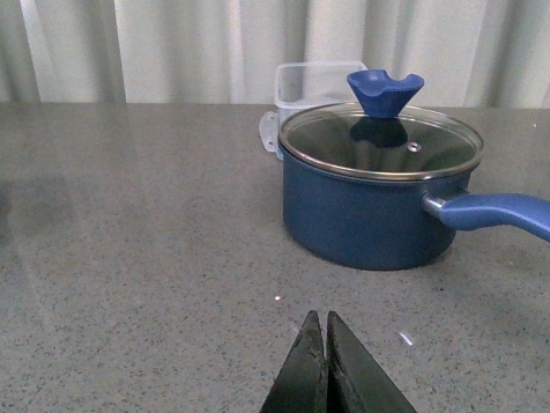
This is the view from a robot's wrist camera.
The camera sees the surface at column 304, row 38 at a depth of 74 cm.
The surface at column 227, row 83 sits 79 cm from the camera.
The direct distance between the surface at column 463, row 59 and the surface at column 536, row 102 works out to 15 cm.
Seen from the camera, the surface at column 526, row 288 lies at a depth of 35 cm.
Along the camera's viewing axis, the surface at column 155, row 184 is 51 cm out.
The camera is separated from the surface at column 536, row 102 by 76 cm.
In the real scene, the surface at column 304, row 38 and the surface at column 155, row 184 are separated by 38 cm, point to point.
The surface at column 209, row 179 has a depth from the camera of 52 cm.
